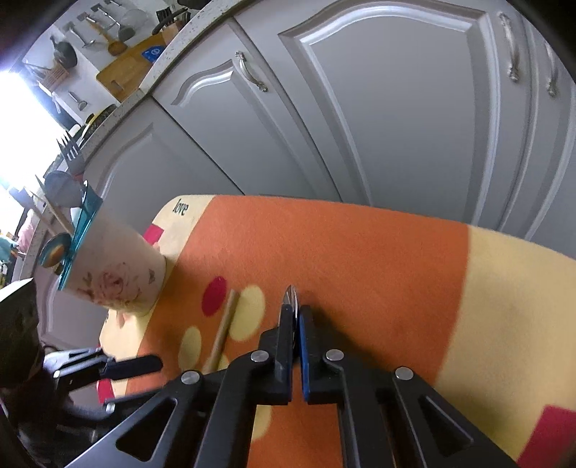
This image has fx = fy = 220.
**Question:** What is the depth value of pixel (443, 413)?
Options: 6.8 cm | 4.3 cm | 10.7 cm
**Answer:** 4.3 cm

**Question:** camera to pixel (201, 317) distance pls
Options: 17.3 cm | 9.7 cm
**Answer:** 17.3 cm

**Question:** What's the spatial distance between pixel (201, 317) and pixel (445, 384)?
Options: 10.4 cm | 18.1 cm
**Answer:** 18.1 cm

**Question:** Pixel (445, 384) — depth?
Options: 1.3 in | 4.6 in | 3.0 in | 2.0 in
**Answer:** 3.0 in

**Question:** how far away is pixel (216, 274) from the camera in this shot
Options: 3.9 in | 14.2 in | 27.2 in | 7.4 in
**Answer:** 7.4 in

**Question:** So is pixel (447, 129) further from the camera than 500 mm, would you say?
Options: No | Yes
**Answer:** No

